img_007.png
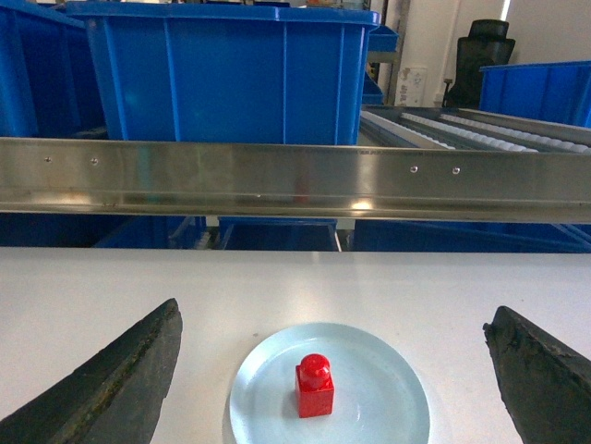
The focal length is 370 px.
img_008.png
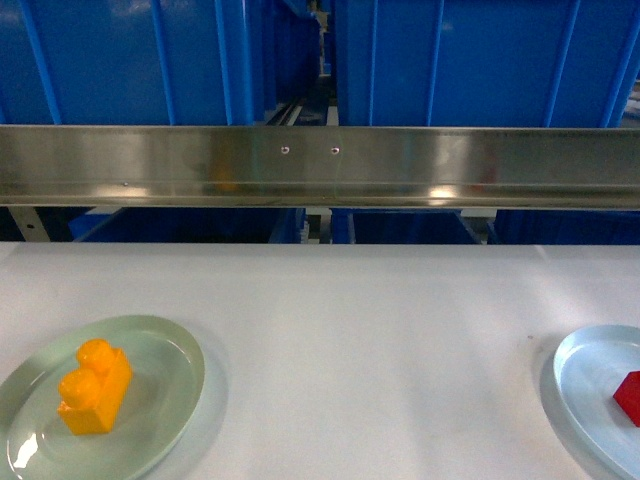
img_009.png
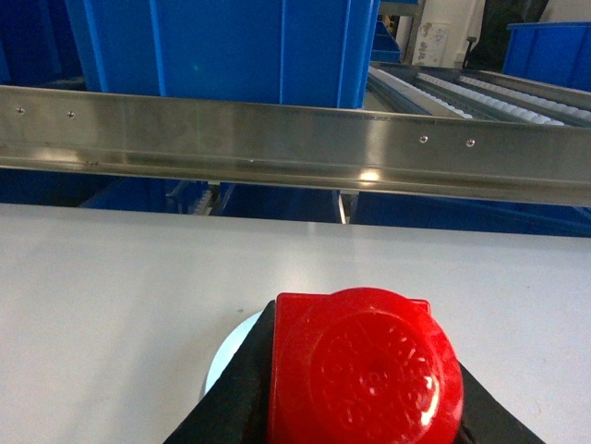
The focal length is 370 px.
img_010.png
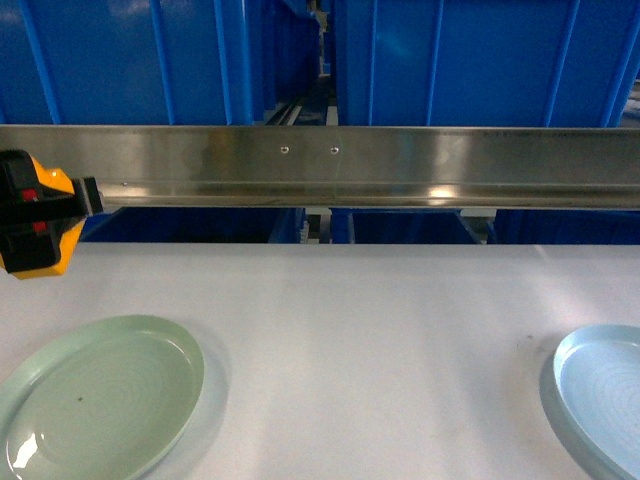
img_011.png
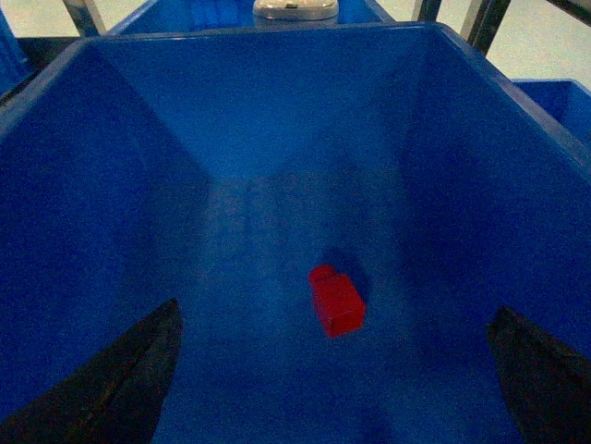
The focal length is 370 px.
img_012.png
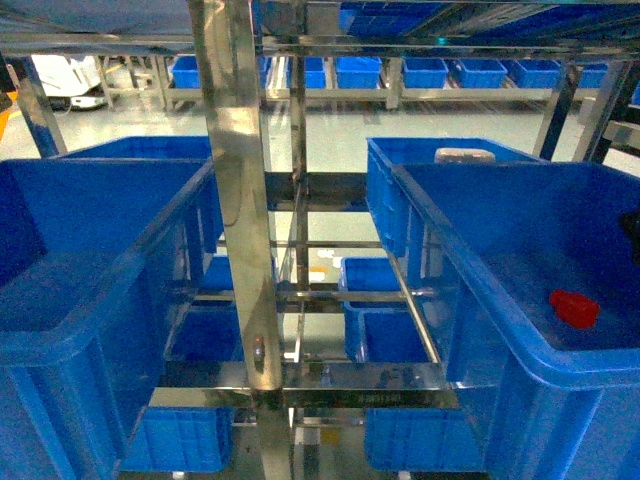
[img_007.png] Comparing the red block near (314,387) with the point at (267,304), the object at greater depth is the point at (267,304).
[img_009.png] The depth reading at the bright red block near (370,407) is 6.0 cm.
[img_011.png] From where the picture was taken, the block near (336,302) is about 30.1 cm away.
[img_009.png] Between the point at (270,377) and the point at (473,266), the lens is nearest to the point at (270,377).
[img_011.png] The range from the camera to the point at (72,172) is 29.2 cm.
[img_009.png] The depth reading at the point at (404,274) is 47.7 cm.
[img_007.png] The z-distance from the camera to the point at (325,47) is 43.0 cm.
